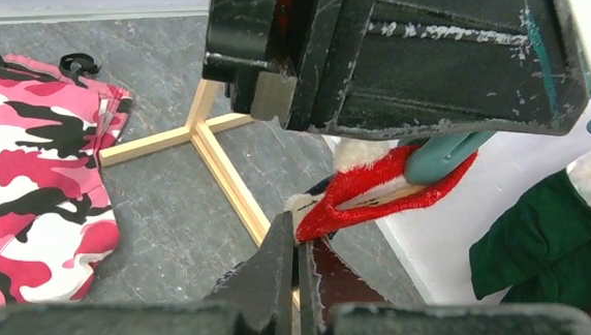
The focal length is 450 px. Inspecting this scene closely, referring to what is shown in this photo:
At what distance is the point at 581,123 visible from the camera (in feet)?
1.567

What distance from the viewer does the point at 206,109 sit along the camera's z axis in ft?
2.022

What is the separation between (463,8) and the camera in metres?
0.090

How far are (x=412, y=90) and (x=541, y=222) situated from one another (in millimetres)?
453

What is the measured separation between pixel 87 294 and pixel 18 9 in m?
0.450

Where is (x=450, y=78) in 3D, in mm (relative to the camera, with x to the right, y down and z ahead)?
(34, -19, 96)

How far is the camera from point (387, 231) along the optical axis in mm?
719

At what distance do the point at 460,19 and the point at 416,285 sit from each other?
65.1 centimetres

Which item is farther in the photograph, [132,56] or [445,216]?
[132,56]

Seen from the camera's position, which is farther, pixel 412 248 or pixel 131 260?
pixel 412 248

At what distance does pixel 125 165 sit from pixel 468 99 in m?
0.566

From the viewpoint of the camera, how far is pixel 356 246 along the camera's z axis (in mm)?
680

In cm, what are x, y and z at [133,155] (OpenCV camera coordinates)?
(-21.9, -1.6, 60.8)

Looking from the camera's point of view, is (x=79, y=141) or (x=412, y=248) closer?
(x=79, y=141)

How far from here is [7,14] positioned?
2.162 ft

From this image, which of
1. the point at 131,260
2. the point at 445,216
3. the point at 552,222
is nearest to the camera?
the point at 552,222

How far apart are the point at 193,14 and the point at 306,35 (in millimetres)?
805

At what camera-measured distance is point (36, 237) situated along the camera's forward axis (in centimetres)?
47.9

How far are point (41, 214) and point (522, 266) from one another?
0.543 metres

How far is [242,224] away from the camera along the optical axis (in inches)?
24.49

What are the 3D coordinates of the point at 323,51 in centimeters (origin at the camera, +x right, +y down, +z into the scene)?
(0.5, -2.0, 7.8)

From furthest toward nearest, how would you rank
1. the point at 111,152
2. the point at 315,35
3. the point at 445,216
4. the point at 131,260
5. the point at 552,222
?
1. the point at 445,216
2. the point at 111,152
3. the point at 131,260
4. the point at 552,222
5. the point at 315,35

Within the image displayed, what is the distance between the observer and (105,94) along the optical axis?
0.625 metres
